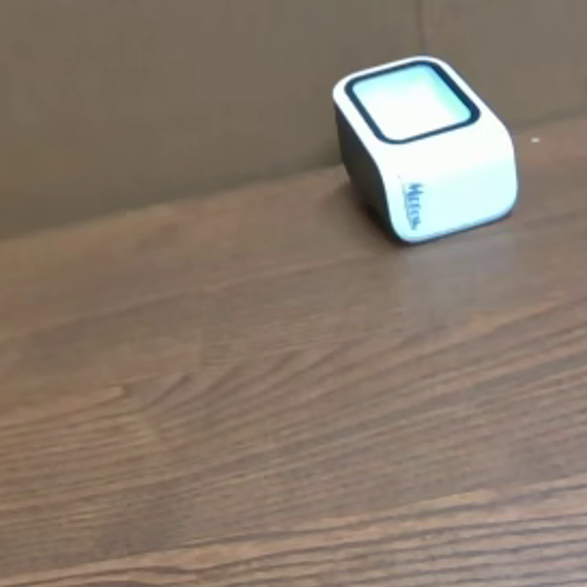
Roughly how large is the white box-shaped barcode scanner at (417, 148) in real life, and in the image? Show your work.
Real size ≈ 10.6 cm
Edge pixels: (347, 168), (502, 125)
Size in pixels = sqrt((502 - 347)^2 + (168 - 125)^2) = 161 px
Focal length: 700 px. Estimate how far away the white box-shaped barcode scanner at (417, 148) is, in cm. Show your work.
Distance from the camera = focal length * real size / size in pixels = 700 * 10.6 / 161 = 46.1 cm
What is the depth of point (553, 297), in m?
0.386
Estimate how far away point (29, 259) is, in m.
0.590
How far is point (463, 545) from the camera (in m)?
0.270
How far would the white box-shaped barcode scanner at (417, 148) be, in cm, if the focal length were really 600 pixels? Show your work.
Distance from the camera = focal length * real size / size in pixels = 600 * 10.6 / 161 = 39.5 cm
